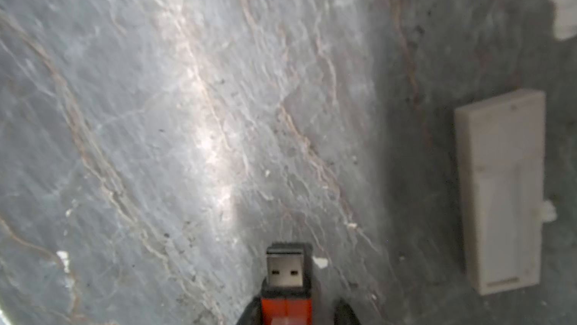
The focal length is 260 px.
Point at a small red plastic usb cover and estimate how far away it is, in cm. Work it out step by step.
Position in the image: (286, 285)
Opposite edges: (262, 311), (311, 311)
Size in pixels = 311 − 262 = 49 px
True size ≈ 1.7 cm
Distance from the camera = focal length × true size ÷ size in pixels = 260 × 1.7 ÷ 49 = 9.0 cm
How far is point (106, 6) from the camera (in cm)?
6.5
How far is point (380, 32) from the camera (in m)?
0.065
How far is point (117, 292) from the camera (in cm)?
9.6
